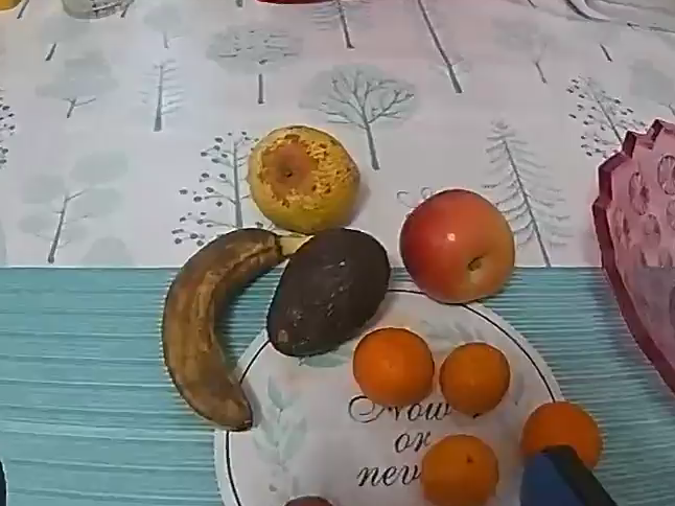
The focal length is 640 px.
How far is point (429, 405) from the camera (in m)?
0.351
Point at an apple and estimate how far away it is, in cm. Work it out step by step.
Location: (454, 239)
Opposite edges: (431, 196), (483, 298)
Span in the image = √((483 − 431)² + (298 − 196)²) = 114 px
Real span ≈ 6.8 cm
Distance from the camera = focal length × real span ÷ span in the image = 640 × 6.8 ÷ 114 = 38.2 cm
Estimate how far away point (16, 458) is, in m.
0.338
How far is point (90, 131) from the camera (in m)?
0.495
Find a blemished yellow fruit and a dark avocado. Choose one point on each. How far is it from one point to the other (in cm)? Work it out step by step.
Blemished yellow fruit: pixel (302, 179), depth ≈ 39.1 cm
Dark avocado: pixel (331, 286), depth ≈ 34.7 cm
Difference across the image ≈ 6.6 cm
Depth difference = 39.1 − 34.7 = 4.4 cm
Distance = √(difference across the image² + depth difference²) = √(6.6² + 4.4²) = 7.9 cm
